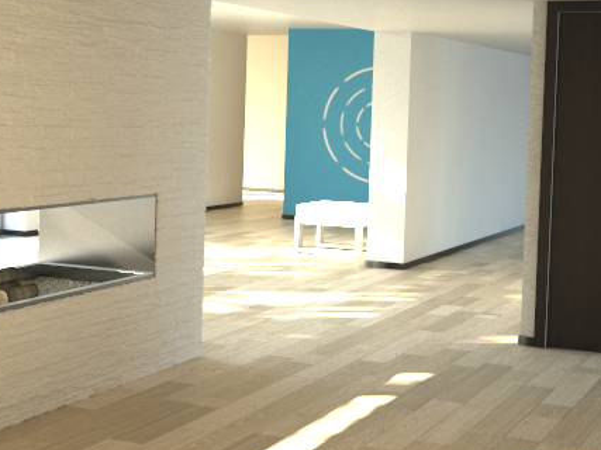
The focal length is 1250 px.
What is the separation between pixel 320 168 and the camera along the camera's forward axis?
46.7ft

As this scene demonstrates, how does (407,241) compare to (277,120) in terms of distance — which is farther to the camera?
(277,120)

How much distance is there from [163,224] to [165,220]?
25mm

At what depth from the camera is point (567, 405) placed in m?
5.78

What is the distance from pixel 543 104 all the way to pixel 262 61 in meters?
11.9

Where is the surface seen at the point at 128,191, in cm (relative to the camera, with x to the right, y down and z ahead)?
(-80, -15, 576)

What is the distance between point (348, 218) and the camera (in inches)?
433

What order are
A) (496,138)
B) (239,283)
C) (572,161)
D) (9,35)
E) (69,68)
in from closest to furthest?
(9,35) → (69,68) → (572,161) → (239,283) → (496,138)

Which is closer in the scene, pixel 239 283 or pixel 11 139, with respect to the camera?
pixel 11 139

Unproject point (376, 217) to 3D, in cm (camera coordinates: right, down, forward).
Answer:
(63, -7, 1036)

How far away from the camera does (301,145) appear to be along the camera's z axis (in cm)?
1430

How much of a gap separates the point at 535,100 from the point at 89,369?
3.03m

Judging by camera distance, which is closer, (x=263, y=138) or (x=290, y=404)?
(x=290, y=404)

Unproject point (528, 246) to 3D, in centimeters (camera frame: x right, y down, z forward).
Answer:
(129, 12, 714)

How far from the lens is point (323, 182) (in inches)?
560

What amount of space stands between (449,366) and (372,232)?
390 cm

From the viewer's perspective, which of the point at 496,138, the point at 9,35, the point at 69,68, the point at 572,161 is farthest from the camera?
the point at 496,138

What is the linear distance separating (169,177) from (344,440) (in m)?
1.74

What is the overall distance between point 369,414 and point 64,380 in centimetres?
133

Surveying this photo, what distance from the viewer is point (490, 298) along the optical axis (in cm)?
892

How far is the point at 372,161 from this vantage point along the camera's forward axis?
33.9 ft

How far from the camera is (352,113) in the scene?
46.0ft

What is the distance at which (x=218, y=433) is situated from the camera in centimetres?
506
